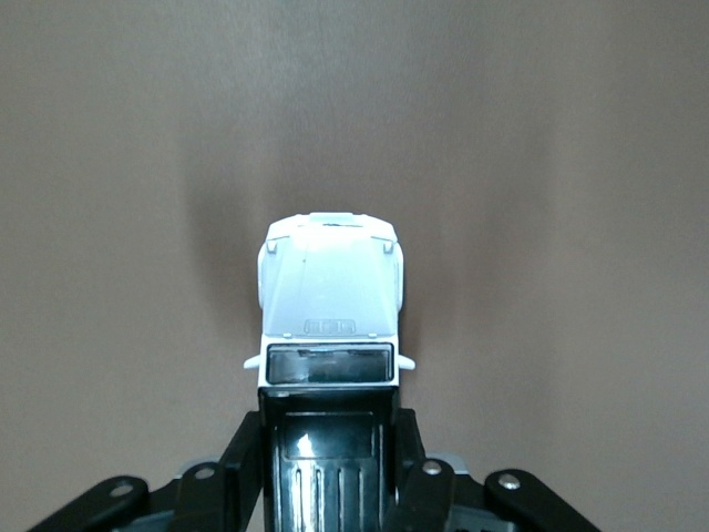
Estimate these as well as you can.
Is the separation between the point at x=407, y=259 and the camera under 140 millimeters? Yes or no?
no
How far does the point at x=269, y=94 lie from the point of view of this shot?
Along the camera's viewing axis, the point at x=269, y=94 is 160 millimeters out.
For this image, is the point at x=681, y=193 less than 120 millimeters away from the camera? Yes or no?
no
